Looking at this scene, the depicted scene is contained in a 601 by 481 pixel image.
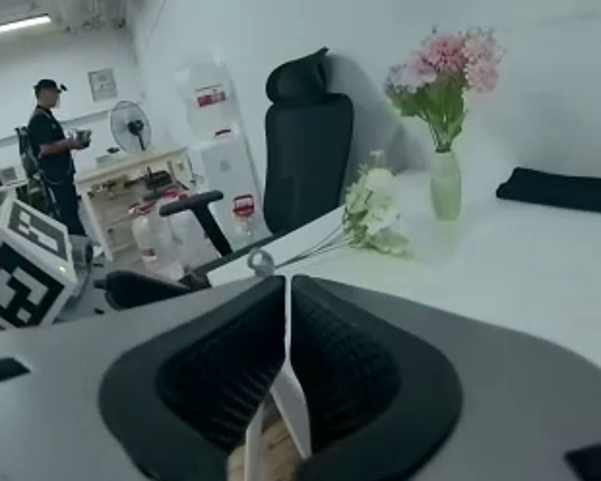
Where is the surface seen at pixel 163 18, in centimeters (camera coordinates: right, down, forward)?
(-132.2, -198.5, 203.2)

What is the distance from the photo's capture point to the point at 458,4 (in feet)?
1.45

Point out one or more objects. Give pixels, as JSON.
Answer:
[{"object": "thin white tag", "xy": [253, 480]}]

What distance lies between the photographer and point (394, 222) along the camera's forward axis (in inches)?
16.81

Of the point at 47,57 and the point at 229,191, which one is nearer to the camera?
the point at 229,191

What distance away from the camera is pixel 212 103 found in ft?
4.81

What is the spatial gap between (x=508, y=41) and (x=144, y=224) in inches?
82.96

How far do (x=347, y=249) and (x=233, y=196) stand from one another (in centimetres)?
130.4

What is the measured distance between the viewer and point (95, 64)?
3703 mm

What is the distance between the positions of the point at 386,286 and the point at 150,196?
419.0 cm

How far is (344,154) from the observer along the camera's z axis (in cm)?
77.4

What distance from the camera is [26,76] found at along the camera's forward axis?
3.20 meters

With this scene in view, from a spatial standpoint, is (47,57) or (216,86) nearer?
(216,86)

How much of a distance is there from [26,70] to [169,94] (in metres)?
3.25

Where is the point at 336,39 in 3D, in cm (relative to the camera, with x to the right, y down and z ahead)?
(11.9, -61.2, 75.8)

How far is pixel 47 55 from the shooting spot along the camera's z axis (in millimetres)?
3221

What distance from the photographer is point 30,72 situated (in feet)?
10.50

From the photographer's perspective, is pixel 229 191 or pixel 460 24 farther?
pixel 229 191
